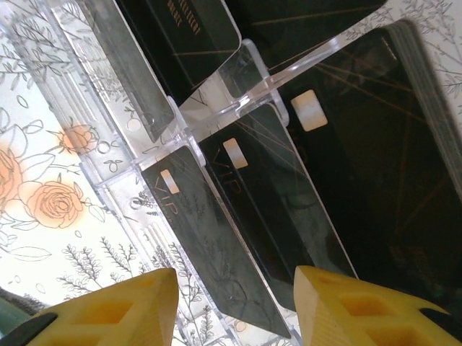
Prompt: Which way is the thin credit card @ (x=372, y=158), left or right of the gripper jaws? Answer in a sentence.
Response: For alignment with the thin credit card @ (x=372, y=158), the direction of travel is right.

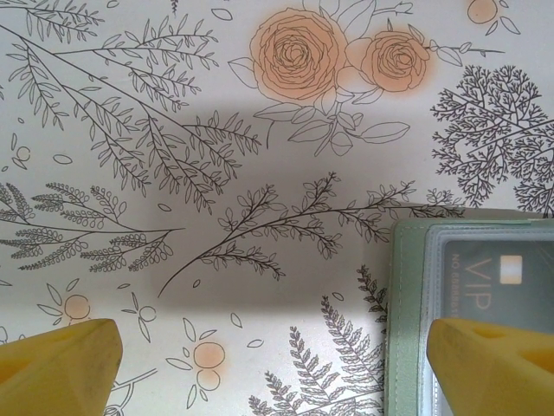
Prompt: Which way is the glossy black credit card, left or right of the gripper jaws? Answer in a sentence.
Response: For alignment with the glossy black credit card, the direction of travel is right.

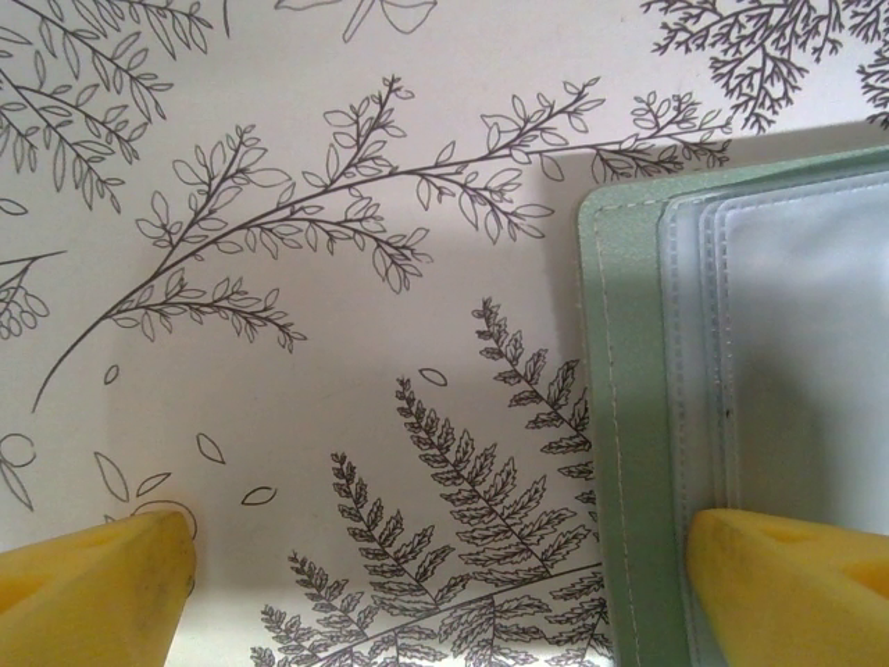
Prompt: Which way is the small sage-green card holder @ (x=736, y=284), left or right of the gripper jaws? Answer in a sentence.
Response: For alignment with the small sage-green card holder, the direction of travel is right.

